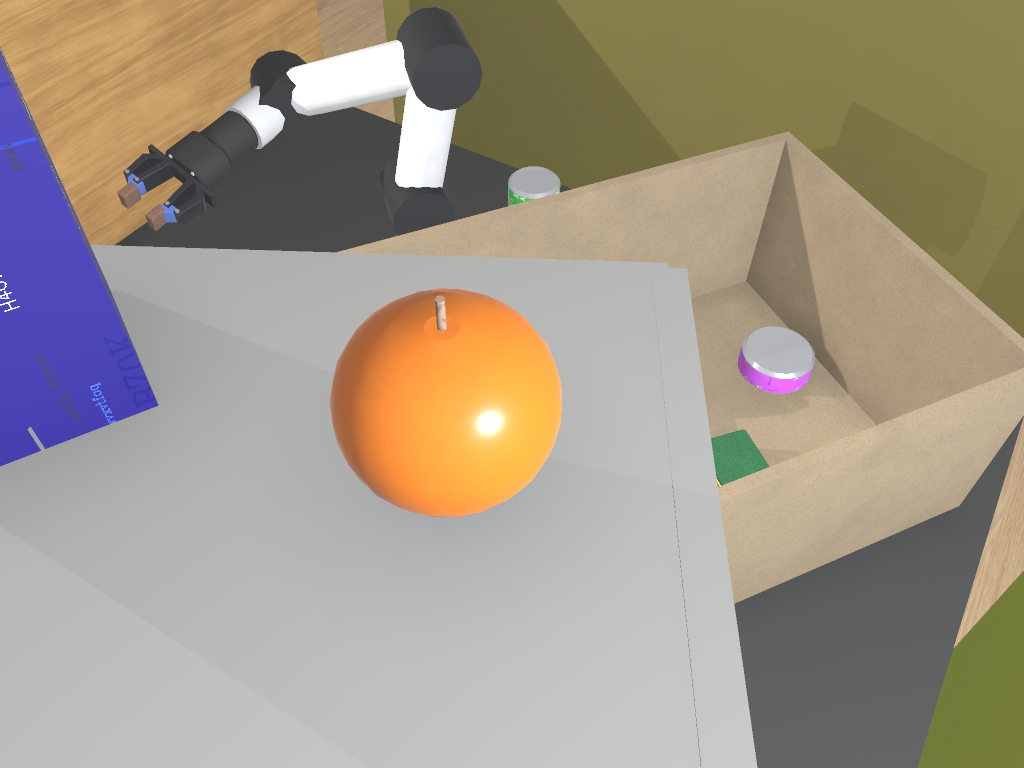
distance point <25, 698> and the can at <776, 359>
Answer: 920 mm
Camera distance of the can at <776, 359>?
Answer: 1029 mm
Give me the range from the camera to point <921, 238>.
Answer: 1270 mm
